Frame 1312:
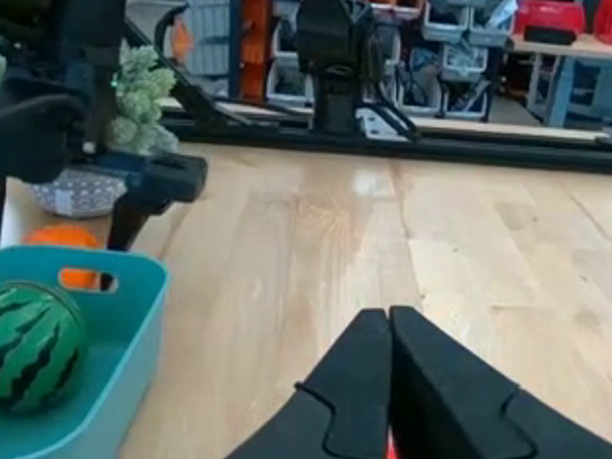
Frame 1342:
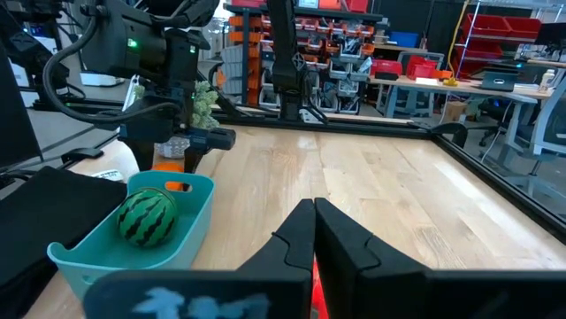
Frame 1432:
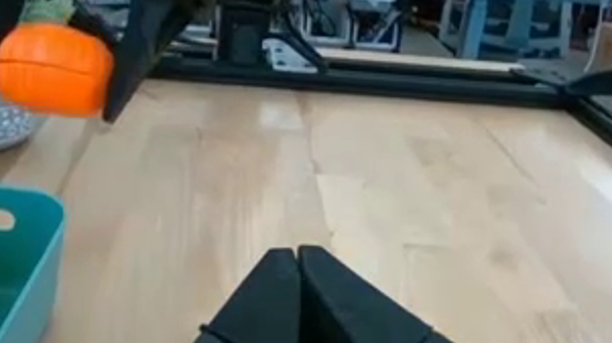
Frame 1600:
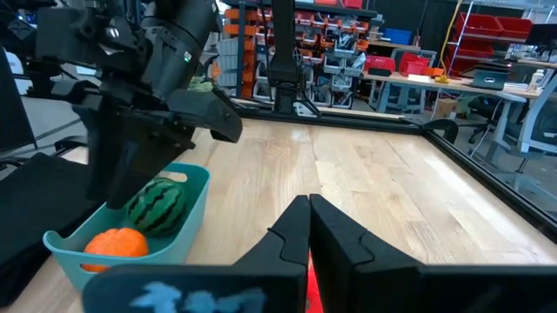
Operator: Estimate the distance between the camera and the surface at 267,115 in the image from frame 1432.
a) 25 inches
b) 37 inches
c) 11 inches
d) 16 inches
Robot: a
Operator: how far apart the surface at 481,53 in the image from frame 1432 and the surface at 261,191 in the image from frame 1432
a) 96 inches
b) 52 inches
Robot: a
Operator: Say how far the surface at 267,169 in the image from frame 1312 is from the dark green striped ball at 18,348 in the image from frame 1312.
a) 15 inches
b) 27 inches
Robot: a
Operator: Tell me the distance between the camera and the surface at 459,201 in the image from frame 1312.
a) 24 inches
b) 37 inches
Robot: a
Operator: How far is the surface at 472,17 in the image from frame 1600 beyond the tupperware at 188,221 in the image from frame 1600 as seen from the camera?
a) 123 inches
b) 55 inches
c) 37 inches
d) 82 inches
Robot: a
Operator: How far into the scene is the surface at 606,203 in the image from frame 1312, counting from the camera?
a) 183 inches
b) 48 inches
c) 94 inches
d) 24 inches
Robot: d
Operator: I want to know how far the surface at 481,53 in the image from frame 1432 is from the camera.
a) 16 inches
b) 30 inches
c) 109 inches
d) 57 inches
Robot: c
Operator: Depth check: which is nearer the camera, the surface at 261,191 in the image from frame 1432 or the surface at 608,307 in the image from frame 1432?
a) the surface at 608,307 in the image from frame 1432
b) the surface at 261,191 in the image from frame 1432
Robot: a
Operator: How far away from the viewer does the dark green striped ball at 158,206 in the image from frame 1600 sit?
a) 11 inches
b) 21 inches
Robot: a
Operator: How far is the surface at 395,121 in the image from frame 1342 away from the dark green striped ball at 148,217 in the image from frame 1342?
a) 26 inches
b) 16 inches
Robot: a
